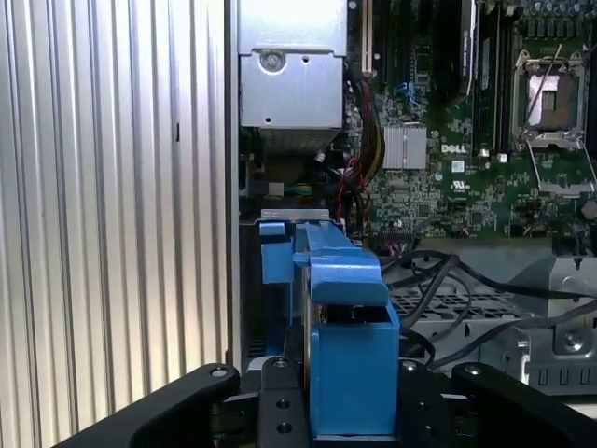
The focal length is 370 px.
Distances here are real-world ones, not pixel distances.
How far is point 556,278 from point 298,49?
281mm

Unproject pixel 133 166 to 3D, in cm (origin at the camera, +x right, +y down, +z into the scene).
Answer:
(-16.9, -6.4, 37.9)

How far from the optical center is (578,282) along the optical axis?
1.014 ft

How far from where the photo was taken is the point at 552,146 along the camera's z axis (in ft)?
1.25

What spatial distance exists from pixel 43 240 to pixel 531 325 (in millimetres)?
450

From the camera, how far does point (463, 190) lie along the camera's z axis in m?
0.38

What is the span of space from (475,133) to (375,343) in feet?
1.12

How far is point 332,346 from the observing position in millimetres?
98

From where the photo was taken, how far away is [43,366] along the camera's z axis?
38.0 centimetres

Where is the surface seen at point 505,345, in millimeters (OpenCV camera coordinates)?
(155, 87, 274)

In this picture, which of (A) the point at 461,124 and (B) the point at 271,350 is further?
(A) the point at 461,124

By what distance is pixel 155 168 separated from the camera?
38.2cm

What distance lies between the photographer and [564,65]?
377mm

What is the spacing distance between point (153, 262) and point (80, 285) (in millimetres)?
77

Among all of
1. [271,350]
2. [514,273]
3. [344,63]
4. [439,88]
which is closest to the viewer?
[344,63]

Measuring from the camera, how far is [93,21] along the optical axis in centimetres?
36.6

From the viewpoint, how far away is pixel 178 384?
3.96 inches

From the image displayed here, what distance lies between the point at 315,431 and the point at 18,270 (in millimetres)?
401

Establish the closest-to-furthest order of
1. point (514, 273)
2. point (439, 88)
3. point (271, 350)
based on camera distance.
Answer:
point (271, 350) → point (439, 88) → point (514, 273)

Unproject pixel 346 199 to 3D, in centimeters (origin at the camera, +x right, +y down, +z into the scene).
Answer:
(4.3, -2.7, 33.1)

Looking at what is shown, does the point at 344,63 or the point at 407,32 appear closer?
the point at 344,63

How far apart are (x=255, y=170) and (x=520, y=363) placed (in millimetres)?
229

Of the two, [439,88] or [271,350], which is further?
[439,88]
